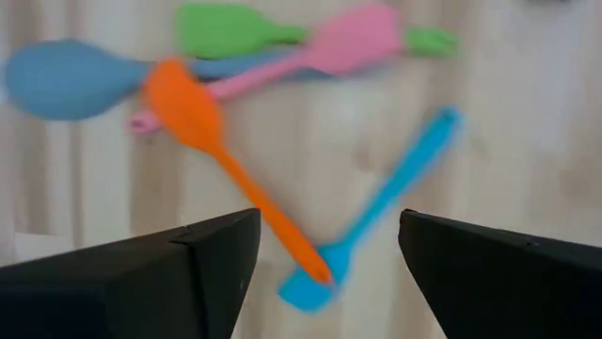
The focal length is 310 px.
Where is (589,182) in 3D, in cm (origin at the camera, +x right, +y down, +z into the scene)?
(24.8, 0.8, 26.3)

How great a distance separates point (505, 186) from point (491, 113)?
64 mm

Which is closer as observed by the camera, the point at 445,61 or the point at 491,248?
the point at 491,248

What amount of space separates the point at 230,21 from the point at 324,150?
11.9 centimetres

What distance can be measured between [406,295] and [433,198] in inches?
3.51

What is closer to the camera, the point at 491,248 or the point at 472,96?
the point at 491,248

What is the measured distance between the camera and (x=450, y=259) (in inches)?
3.15

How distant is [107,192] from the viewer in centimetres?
23.9

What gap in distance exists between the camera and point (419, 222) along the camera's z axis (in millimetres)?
93

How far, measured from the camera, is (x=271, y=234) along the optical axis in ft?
0.831

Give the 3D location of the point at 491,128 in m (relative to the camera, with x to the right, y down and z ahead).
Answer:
(0.156, -0.036, 0.251)

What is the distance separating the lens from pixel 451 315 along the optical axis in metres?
0.080

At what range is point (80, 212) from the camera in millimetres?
240

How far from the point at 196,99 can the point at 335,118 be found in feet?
0.344

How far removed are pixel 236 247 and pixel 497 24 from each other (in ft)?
0.876

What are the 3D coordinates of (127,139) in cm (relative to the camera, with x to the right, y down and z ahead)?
(-13.4, -2.5, 23.4)

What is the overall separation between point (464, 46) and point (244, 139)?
18.8 centimetres

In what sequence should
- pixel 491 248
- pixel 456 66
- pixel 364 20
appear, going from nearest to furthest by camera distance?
pixel 491 248 < pixel 364 20 < pixel 456 66

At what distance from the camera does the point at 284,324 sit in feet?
0.875

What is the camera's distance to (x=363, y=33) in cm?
21.6

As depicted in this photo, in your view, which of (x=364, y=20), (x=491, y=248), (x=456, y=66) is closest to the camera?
(x=491, y=248)

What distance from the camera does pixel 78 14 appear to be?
21.8 cm

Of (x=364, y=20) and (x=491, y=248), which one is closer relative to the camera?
(x=491, y=248)
